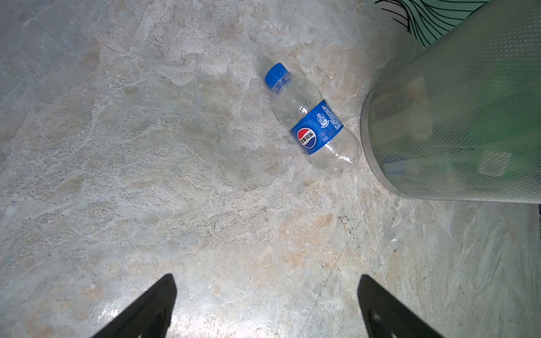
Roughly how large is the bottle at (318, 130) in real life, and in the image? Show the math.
Actual size: about 15.2 cm
Opposite edges: (270, 69), (347, 167)
Apparent size = sqrt((347 - 270)^2 + (167 - 69)^2) = 125 px
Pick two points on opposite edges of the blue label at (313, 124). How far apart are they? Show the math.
Actual size: about 4.0 cm
Opposite edges: (306, 115), (328, 141)
Apparent size = sqrt((328 - 306)^2 + (141 - 115)^2) = 34 px
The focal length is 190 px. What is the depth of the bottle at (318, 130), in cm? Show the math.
Distance from the camera = focal length * actual size / apparent size = 190 * 15.2 / 125 = 23.1 cm
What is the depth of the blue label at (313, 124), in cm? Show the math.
Distance from the camera = focal length * actual size / apparent size = 190 * 4.0 / 34 = 22.4 cm
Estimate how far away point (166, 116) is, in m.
0.223
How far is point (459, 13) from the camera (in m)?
0.391
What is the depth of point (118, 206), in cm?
19.6
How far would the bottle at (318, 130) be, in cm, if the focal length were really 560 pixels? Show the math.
Distance from the camera = focal length * actual size / apparent size = 560 * 15.2 / 125 = 68.1 cm
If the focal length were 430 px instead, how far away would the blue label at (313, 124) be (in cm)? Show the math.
Distance from the camera = focal length * actual size / apparent size = 430 * 4.0 / 34 = 50.6 cm
